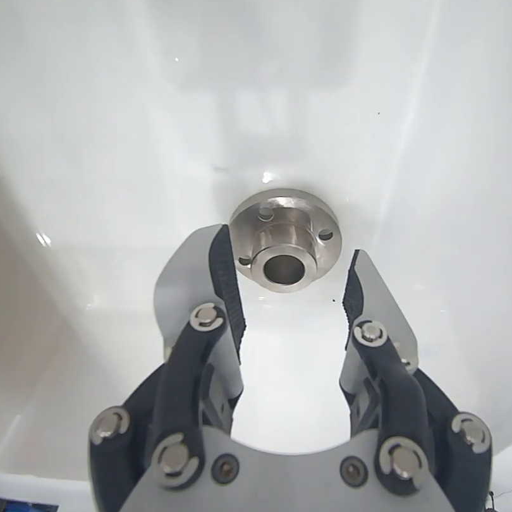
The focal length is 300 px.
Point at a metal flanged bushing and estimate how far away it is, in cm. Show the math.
Position in the image: (286, 237)
Edge pixels: (273, 190), (298, 289)
Size in the image = sqrt((298 - 273)**2 + (289 - 190)**2) = 102 px
Actual size ~ 4.7 cm
Depth = focal length * actual size / size in the image = 300 * 4.7 / 102 = 13.8 cm
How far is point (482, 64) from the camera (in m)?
0.104
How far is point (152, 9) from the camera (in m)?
0.092
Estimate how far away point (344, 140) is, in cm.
12.2
